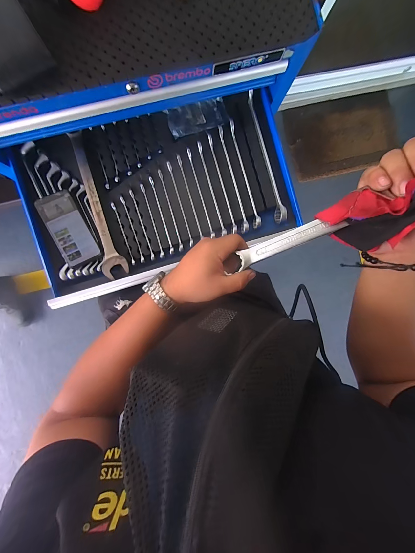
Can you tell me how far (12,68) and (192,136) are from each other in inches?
12.29

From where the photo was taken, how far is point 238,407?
156 millimetres

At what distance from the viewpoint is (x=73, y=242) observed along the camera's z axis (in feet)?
1.615

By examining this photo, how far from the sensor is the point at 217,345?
0.711ft

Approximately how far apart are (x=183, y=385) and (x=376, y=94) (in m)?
1.923

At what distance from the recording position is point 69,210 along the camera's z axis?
49.0cm

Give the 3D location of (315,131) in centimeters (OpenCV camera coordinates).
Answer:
(66.2, -89.1, 137.2)

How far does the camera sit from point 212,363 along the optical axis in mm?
194

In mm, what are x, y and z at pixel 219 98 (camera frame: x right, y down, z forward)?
(27, -410, 515)

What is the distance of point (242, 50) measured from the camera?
0.371 m

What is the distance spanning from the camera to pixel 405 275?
0.241 meters

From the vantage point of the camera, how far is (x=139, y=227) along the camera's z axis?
0.516 metres

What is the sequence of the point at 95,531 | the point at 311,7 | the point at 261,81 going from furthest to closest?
the point at 261,81 > the point at 311,7 > the point at 95,531

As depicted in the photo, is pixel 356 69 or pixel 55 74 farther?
pixel 356 69

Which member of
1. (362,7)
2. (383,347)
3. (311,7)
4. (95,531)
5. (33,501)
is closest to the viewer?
(95,531)

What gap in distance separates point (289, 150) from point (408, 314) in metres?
1.401

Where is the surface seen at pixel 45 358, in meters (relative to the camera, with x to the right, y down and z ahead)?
(-0.997, 0.502, 1.375)

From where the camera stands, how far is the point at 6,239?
4.168 feet

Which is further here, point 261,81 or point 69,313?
point 69,313

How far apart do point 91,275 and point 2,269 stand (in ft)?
3.895

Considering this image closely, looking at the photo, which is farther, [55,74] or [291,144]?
[291,144]

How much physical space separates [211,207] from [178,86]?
0.741 feet

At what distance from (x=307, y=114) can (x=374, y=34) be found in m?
0.455
